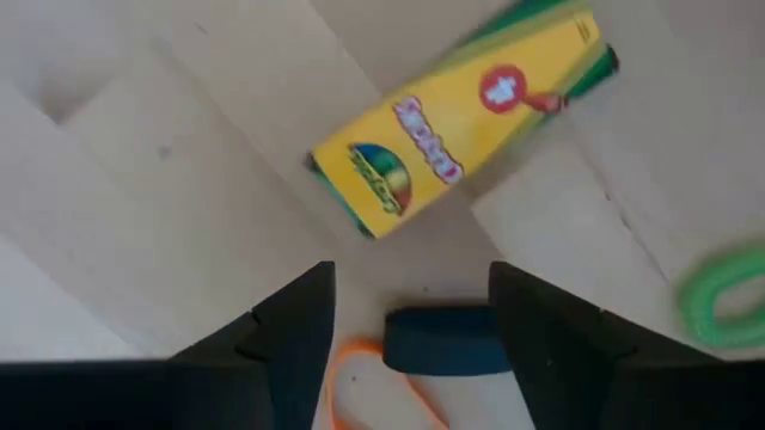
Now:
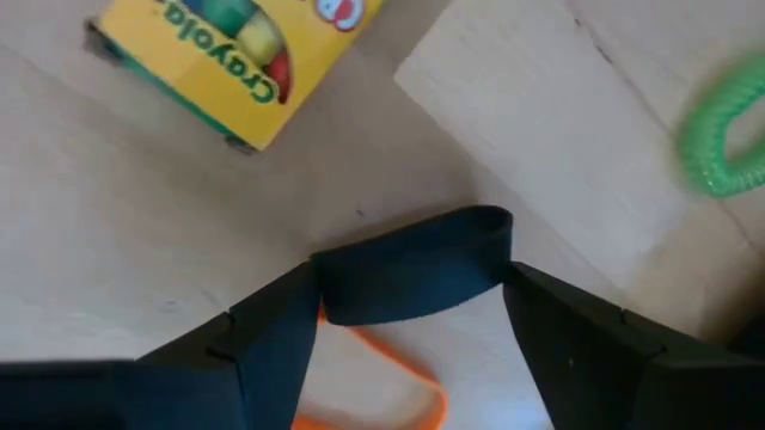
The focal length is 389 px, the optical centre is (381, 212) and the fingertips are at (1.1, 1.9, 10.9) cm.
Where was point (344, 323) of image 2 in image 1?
[394, 367]
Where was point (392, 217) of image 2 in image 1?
[448, 298]
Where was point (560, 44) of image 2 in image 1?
[591, 209]
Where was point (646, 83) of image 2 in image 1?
[655, 248]
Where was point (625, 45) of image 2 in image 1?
[645, 217]
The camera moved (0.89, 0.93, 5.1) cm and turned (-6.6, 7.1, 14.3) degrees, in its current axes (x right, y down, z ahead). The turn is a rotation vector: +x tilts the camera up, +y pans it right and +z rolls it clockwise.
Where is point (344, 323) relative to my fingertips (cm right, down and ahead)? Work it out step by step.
Same point in image 1: (394, 367)
Lens distortion: small
Without the rotation = (394, 367) rotated by (6.6, -7.1, -14.3) degrees = (378, 316)
Parallax in x = 378 − 344 = 34 px
Pixels from centre = 378 − 381 = -3 px
Depth = (focal length × move right − pixels from centre × move ahead) ÷ parallax = (389 × 0.89 − (-3) × 5.1) ÷ 34 = (346.21 − (-15.3)) ÷ 34 = 361.51 ÷ 34 = 10.6 cm
Right of the camera = (x − centre x) × depth ÷ focal length = (344 − 381) × 10.6 ÷ 389 = -1.0 cm
Down from the camera = (y − centre y) × depth ÷ focal length = (323 − 212) × 10.6 ÷ 389 = 3.0 cm
Offset = (right, down, depth) − fingertips = (-1.0, 3.0, 10.6) − (1.1, 1.9, 10.9) = (-2.1, 1.1, -0.3) cm
Would the fingertips close on that exact spot? maybe
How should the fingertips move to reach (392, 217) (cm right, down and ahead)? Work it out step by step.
Same point in image 1: (448, 298)
Lens distortion: small
Without the rotation = (448, 298) rotated by (6.6, -7.1, -14.3) degrees = (412, 239)
Parallax in y = 239 − 217 = 22 px
Pixels from centre = 239 − 212 = 27 px
Depth = (focal length × move down − pixels from centre × move ahead) ÷ parallax = (389 × 0.93 − 27 × 5.1) ÷ 22 = (361.77 − 137.7) ÷ 22 = 224.07 ÷ 22 = 10.2 cm
Right of the camera = (x − centre x) × depth ÷ focal length = (392 − 381) × 10.2 ÷ 389 = 0.3 cm
Down from the camera = (y − centre y) × depth ÷ focal length = (217 − 212) × 10.2 ÷ 389 = 0.1 cm
Offset = (right, down, depth) − fingertips = (0.3, 0.1, 10.2) − (1.1, 1.9, 10.9) = (-0.8, -1.8, -0.7) cm
Would the fingertips close on that exact spot? no
